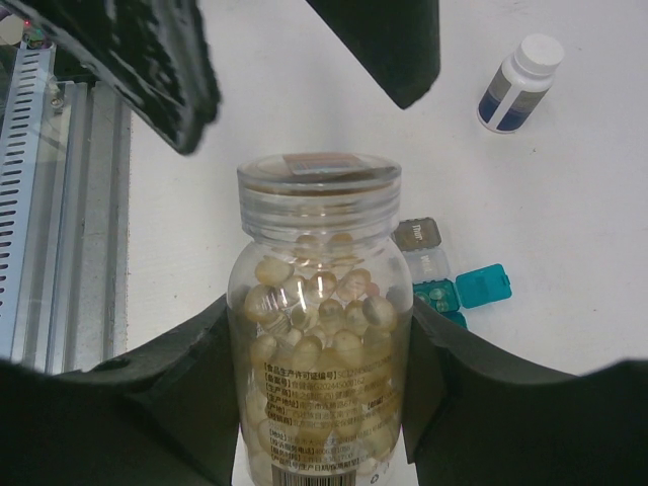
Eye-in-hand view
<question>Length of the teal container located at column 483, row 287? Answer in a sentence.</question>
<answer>In real life, the teal container located at column 483, row 287 is about 1.6 inches long.</answer>
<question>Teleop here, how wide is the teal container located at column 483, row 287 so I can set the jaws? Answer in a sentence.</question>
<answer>The physical width of the teal container located at column 483, row 287 comes out to 1.1 inches.</answer>
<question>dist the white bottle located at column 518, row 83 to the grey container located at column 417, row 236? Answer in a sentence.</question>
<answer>The grey container located at column 417, row 236 lies at a distance from the white bottle located at column 518, row 83 of about 6.8 inches.</answer>
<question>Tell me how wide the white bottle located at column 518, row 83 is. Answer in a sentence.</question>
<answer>The physical width of the white bottle located at column 518, row 83 comes out to 2.0 inches.</answer>
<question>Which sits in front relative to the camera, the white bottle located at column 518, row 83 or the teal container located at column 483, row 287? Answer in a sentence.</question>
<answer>Measured from the camera, the closer of the white bottle located at column 518, row 83 and the teal container located at column 483, row 287 is the teal container.</answer>
